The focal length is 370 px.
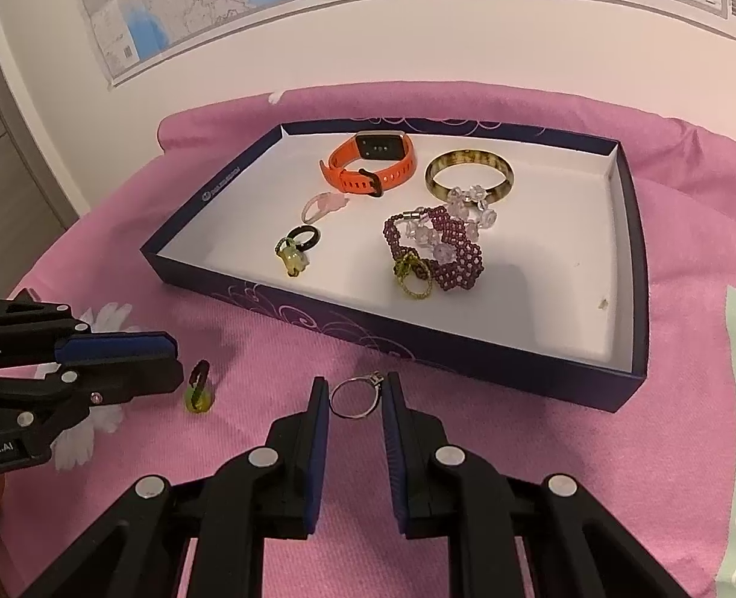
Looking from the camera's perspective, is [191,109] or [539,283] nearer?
[539,283]

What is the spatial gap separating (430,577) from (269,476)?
0.079 meters

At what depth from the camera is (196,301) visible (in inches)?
8.77

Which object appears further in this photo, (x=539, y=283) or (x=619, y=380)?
(x=539, y=283)

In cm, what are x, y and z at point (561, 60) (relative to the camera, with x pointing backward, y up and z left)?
(-23.2, 19.9, -16.5)

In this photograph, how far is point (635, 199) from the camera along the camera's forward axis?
15.8cm

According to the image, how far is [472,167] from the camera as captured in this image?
0.252 metres

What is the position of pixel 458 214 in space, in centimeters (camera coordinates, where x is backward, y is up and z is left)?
(-19.8, 4.6, -5.0)

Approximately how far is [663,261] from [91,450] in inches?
13.91

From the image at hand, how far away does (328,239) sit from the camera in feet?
0.761

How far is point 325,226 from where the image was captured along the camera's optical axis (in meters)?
0.241

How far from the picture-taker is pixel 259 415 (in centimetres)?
16.1

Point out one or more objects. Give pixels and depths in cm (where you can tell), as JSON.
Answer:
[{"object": "orange smartwatch", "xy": [372, 162]}, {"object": "yellow-green charm", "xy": [295, 260], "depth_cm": 21.1}, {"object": "silver ring", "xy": [354, 399]}, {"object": "pink floral cloth", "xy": [682, 229]}, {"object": "purple beaded bracelet", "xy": [442, 247]}, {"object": "pale pink charm", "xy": [324, 205], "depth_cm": 25.0}]

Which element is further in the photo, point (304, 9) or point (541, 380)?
point (304, 9)

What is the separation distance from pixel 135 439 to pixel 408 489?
0.162 meters

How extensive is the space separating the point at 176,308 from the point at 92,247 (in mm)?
208

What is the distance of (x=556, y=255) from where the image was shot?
185 millimetres

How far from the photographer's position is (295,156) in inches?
12.57
